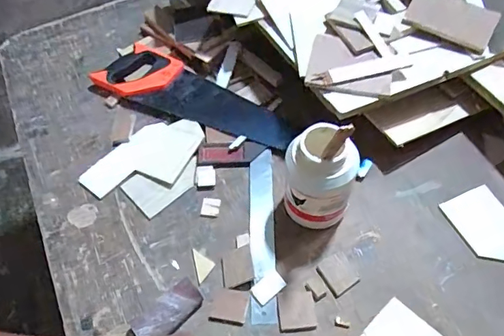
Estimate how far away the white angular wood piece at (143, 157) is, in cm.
73.1
